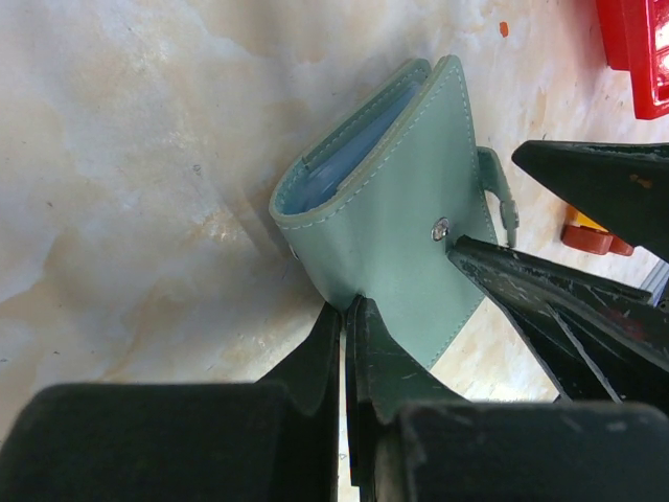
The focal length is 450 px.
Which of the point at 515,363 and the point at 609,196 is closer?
the point at 609,196

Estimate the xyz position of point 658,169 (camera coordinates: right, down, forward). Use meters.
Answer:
(0.104, -0.026, 0.139)

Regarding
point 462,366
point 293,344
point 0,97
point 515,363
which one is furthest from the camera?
point 515,363

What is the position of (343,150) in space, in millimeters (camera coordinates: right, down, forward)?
(3, -30, 134)

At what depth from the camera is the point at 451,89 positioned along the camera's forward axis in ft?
0.422

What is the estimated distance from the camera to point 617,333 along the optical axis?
119 millimetres

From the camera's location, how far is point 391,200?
0.411 feet

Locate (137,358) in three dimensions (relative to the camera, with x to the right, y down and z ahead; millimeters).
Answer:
(-50, 27, 116)

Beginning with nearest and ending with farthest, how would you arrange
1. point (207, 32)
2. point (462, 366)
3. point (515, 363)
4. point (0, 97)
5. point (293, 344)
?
point (0, 97) < point (207, 32) < point (293, 344) < point (462, 366) < point (515, 363)

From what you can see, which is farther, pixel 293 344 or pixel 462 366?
pixel 462 366

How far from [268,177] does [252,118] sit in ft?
0.054

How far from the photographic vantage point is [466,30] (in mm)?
162

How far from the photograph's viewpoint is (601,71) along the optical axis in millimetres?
251

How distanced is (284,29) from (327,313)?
0.076 metres

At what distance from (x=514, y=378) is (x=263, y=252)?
0.790 ft

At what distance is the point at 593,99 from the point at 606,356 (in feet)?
0.594

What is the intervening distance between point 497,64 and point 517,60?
17mm

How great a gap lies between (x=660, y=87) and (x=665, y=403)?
17.3cm

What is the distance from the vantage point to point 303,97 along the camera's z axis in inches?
4.91

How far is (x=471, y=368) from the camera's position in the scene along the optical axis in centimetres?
25.3

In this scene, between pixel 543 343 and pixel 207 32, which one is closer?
pixel 207 32

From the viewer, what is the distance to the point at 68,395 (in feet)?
0.118

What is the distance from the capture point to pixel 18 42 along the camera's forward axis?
8.2 cm
